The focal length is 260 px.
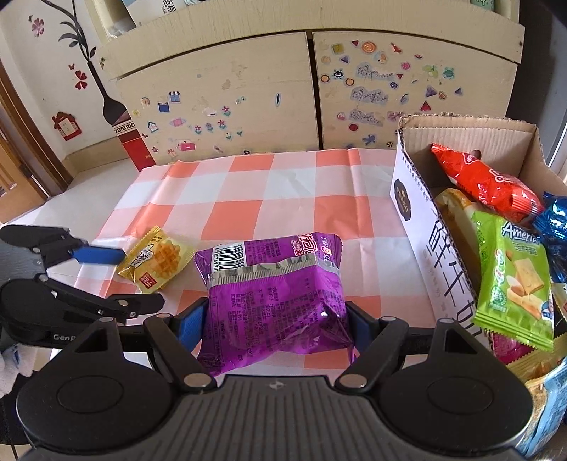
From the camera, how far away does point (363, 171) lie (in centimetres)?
28.2

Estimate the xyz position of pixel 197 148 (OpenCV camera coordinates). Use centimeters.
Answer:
(-11.3, -13.7, 35.7)

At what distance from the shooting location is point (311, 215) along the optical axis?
25.1 cm

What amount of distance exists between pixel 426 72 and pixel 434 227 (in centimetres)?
20.2

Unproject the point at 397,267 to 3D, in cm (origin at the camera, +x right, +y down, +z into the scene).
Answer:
(10.0, 2.0, 20.0)

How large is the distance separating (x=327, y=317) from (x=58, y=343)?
0.469 ft

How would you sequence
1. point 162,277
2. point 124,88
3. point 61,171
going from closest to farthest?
point 162,277, point 124,88, point 61,171

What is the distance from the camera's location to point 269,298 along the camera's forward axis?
120 millimetres

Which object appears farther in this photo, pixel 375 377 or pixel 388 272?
pixel 388 272

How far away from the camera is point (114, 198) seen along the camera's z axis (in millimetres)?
833

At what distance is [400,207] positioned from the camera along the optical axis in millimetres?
218

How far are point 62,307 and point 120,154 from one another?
1111 mm

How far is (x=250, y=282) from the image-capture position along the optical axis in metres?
0.126

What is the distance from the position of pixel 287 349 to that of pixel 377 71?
0.286 meters

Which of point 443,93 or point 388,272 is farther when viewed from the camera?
point 443,93

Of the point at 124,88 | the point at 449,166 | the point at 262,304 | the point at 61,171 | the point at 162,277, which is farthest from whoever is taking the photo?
the point at 61,171

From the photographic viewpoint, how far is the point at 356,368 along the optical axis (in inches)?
2.45

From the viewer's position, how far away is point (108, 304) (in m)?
0.145

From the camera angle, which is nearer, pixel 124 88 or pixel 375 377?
pixel 375 377

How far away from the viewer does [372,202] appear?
248mm

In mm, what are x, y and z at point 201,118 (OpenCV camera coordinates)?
(-97, -164, 313)

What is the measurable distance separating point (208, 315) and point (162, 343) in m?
0.047

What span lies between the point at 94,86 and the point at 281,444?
3.763 feet
